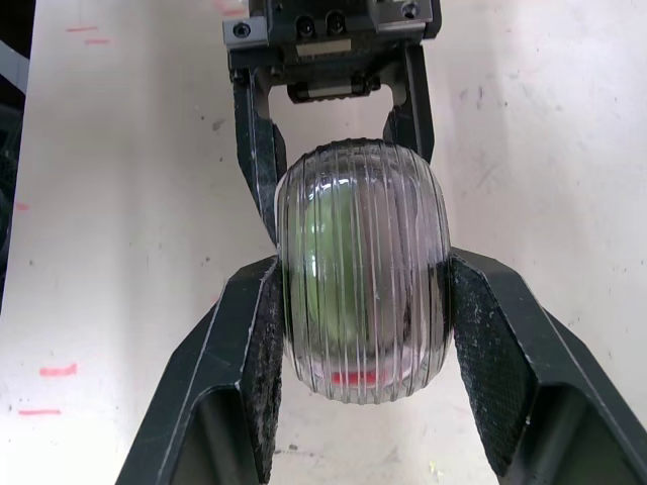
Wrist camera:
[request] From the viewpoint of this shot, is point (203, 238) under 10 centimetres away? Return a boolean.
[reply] False
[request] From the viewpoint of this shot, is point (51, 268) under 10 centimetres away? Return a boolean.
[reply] False
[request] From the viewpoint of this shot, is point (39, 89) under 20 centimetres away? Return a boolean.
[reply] False
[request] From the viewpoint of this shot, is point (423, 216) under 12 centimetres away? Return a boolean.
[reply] True
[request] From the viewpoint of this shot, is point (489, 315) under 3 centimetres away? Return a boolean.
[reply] False
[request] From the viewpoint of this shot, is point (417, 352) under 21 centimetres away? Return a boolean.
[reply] True
